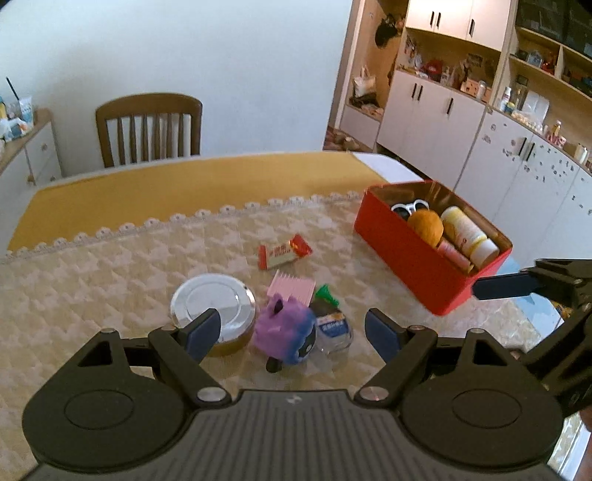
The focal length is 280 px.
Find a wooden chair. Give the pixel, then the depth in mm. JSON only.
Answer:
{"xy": [148, 105], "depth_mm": 817}

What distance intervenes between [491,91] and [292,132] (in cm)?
154.5

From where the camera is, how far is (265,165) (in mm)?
482

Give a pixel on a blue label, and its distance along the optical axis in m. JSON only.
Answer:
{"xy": [335, 329], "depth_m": 0.234}

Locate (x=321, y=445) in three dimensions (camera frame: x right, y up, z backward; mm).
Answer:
(5, -37, -42)

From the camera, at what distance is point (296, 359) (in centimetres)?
19.9

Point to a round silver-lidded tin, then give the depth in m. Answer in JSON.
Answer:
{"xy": [212, 296], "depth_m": 0.232}

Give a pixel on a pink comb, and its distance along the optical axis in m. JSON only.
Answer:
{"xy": [292, 288], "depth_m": 0.274}

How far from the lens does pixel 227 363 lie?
0.211 meters

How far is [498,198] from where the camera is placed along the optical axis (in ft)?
5.085

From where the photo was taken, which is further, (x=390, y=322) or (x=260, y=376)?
(x=260, y=376)

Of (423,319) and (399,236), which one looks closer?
(423,319)

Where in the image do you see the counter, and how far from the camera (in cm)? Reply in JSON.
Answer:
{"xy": [111, 281], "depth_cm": 24.7}

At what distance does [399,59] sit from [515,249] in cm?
191.1

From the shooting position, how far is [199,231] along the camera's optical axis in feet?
1.076

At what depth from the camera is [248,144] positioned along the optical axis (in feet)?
3.956

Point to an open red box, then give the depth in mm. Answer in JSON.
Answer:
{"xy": [418, 266], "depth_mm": 289}

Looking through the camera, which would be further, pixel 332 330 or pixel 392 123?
pixel 392 123

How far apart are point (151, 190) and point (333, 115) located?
3.001m

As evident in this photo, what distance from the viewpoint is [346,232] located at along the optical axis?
0.370 meters

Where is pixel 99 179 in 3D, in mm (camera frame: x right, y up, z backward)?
(-337, 119, -386)

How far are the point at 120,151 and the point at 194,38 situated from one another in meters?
0.531

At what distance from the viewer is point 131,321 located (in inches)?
8.66
